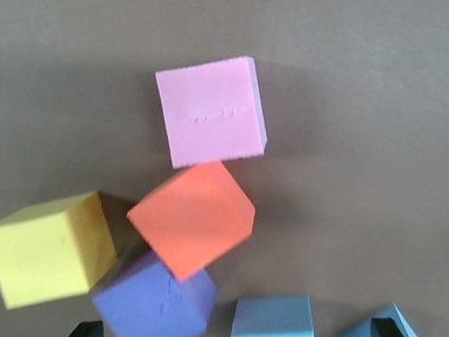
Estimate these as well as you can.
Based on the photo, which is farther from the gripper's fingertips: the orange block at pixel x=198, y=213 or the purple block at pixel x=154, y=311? the purple block
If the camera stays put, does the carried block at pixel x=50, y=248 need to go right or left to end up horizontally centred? right
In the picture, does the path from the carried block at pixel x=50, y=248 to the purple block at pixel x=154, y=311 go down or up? down
